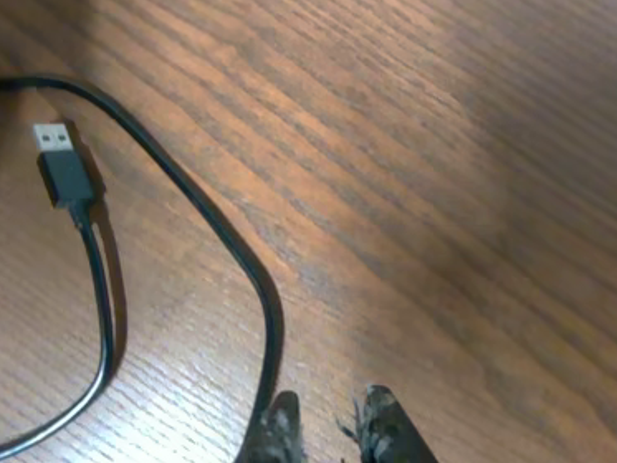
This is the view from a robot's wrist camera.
Point x=42, y=339 is how far from point x=282, y=326? Measure in centimeters. Round it.
Answer: 9
camera to point x=242, y=286 distance pls
Measure in centimeters. Round it.
Answer: 20
I want to know how far point x=179, y=389 is from the camera. Measure in centimeters. Round it.
Answer: 20
camera to point x=20, y=353 distance pls
Measure in centimeters. Round it.
Answer: 20
Depth of point x=42, y=339 from the viewer? Measure in centimeters. Round it.
Answer: 20
How far into the scene is point x=275, y=247, counting from the camera? Measure in centimeters. Round it.
Answer: 21
